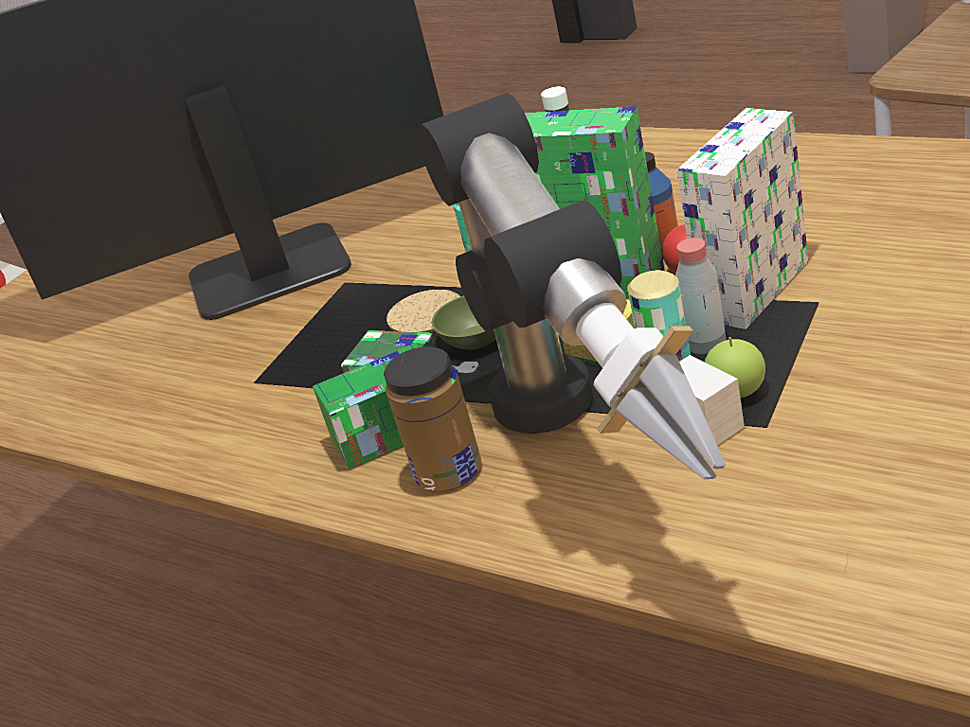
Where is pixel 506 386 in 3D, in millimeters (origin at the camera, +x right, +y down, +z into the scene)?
(23, 25, 1424)

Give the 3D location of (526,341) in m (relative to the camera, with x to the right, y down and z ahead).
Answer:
(0.043, -0.023, 1.359)

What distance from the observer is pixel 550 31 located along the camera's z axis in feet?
14.17

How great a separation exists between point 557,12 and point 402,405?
3093 millimetres

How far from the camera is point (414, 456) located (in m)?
1.33

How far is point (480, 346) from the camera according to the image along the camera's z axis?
5.091 feet

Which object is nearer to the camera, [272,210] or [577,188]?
[577,188]

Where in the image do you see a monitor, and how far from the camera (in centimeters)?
(202, 133), 170.8 centimeters

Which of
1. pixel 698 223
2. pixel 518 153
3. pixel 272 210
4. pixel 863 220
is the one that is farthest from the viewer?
pixel 272 210

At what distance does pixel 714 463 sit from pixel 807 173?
2.813 feet

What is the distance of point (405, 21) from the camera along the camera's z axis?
1750 mm

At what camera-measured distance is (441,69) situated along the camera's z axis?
4251 mm

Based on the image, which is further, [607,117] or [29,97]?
[29,97]

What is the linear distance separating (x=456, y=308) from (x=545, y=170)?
20.9cm

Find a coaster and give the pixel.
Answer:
[418,310]

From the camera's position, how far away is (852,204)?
1.66 m

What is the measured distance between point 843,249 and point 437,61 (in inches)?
116.02

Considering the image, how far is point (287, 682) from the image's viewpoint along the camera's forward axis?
209.4 cm

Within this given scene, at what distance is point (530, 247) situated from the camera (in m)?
1.10
